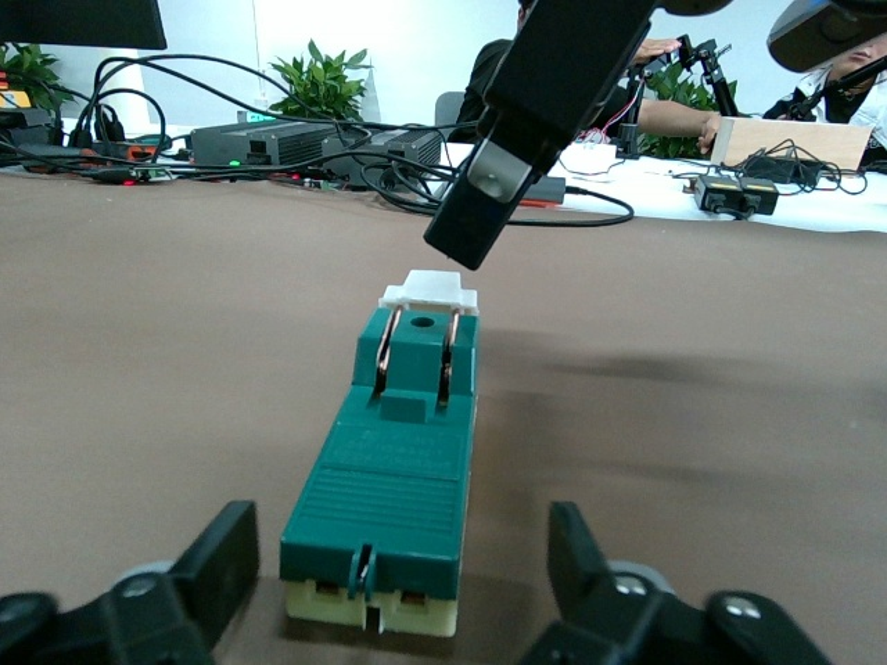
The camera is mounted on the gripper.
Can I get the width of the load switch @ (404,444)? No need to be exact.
4 centimeters.
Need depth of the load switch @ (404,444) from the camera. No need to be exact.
16 centimeters.
